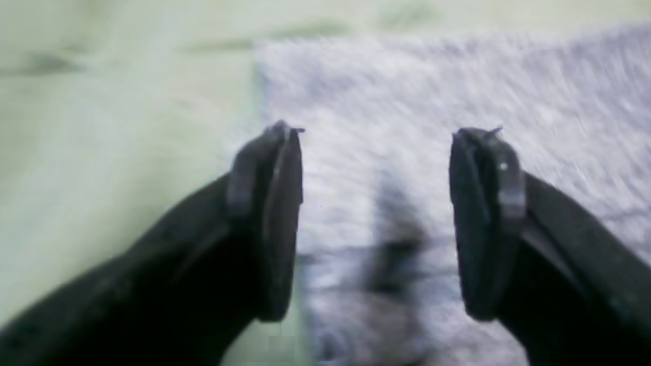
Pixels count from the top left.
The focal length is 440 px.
**Depth to the flat grey fabric at pixel 584,138, please. Use millimeters. No need to be exact. Answer in JSON.**
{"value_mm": 189}

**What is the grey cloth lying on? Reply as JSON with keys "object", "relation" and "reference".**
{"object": "grey cloth", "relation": "on", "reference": "pale green surface"}

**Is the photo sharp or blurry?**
Blurry

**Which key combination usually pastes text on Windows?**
Ctrl+V

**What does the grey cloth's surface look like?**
It has a mottled, heathered look with lighter and darker patches.

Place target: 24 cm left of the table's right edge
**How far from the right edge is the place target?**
24 cm

